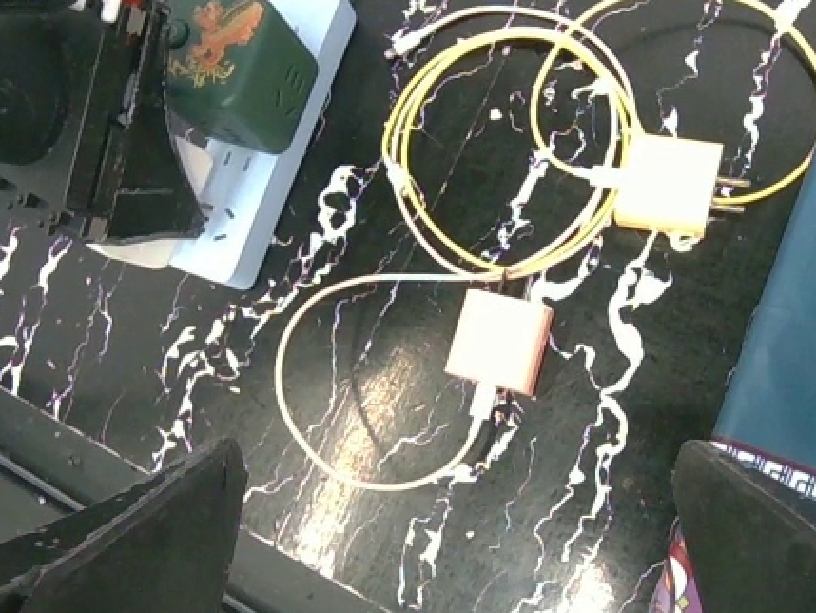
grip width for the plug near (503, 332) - 4.2 centimeters
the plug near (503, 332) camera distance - 35.2 centimeters
